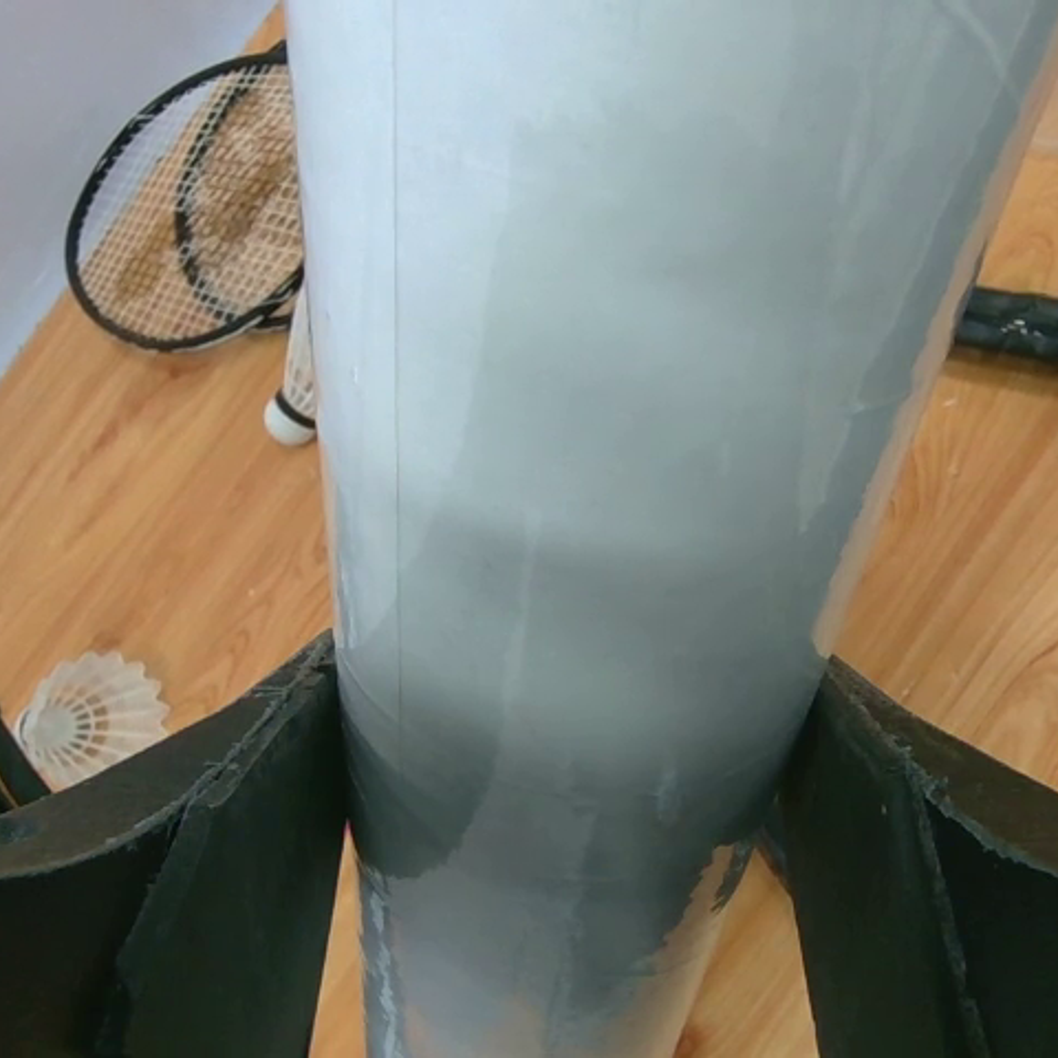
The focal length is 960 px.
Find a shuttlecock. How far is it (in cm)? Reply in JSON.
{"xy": [91, 717], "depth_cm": 45.9}
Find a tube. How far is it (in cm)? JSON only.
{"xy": [649, 199], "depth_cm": 6.5}
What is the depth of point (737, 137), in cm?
6.2
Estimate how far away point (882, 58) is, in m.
0.06
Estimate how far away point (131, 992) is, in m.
0.07
